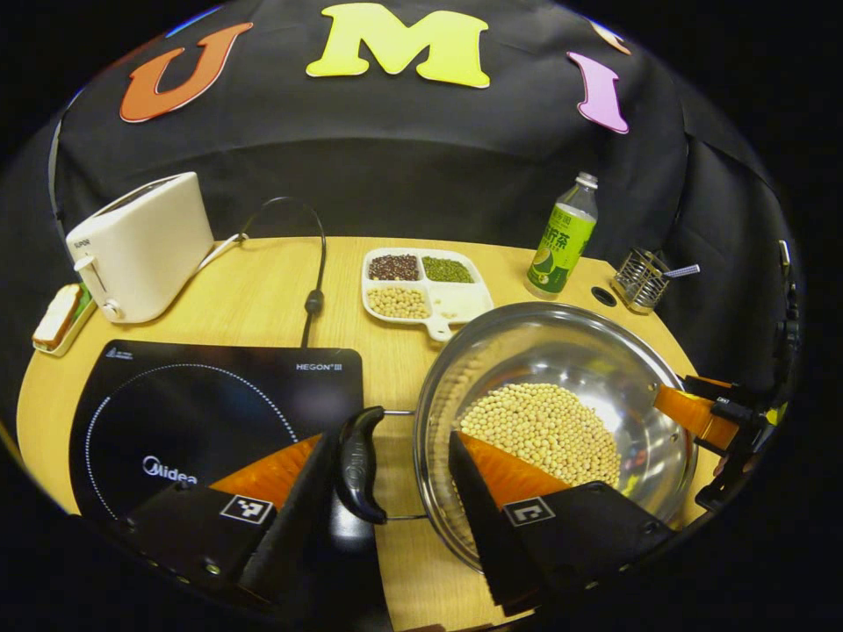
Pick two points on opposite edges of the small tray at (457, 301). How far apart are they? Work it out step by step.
True size ~ 15.3 cm
Edge pixels: (361, 291), (491, 297)
Apparent size = sqrt((491 - 361)**2 + (297 - 291)**2) = 130 px
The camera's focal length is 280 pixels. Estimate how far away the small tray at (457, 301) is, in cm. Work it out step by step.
Depth = focal length * true size / apparent size = 280 * 15.3 / 130 = 33.0 cm
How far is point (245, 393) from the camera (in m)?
0.163
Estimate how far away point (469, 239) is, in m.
0.540
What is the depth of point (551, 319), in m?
0.213
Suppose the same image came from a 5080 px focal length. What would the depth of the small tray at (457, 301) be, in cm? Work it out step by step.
Depth = focal length * true size / apparent size = 5080 * 15.3 / 130 = 597.9 cm
